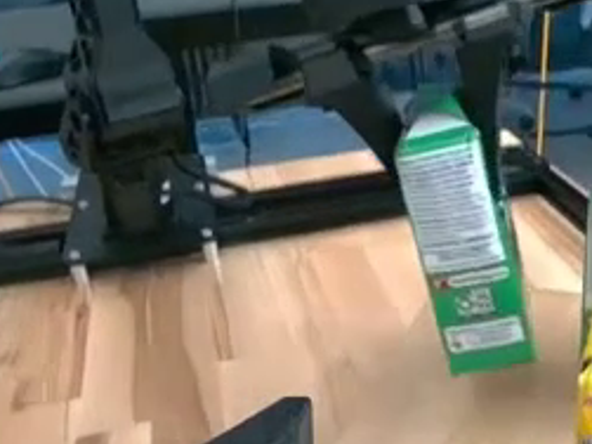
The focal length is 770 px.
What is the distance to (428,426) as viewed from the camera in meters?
0.376

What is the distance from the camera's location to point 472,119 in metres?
0.341

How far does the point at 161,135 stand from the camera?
65.7cm

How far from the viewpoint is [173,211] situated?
2.299 feet

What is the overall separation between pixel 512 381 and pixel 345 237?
0.307 m

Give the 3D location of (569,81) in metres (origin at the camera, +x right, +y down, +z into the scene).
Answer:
(1.272, -0.652, 3.453)

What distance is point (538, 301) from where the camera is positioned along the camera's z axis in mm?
466

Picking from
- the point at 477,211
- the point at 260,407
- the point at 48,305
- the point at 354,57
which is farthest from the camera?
the point at 48,305

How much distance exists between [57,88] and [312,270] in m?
0.536

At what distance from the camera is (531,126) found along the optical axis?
3307 millimetres

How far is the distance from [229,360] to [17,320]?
19.2 centimetres

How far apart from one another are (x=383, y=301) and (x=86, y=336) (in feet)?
0.725

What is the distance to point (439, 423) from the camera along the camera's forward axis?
376 millimetres

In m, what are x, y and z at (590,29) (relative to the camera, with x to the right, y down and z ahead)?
(1.401, -0.914, 3.531)

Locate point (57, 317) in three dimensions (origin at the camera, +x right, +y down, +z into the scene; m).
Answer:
(-0.179, 0.075, 0.617)

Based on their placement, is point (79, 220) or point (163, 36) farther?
point (163, 36)

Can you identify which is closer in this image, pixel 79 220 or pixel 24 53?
pixel 79 220

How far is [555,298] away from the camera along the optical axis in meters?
0.463

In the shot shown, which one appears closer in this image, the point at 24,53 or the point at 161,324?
the point at 161,324

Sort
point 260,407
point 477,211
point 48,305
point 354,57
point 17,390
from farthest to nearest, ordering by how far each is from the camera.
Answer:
point 48,305, point 17,390, point 260,407, point 354,57, point 477,211

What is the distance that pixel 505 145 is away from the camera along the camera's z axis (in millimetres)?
805

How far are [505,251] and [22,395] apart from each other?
0.353m

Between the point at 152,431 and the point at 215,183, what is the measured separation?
13.19 inches
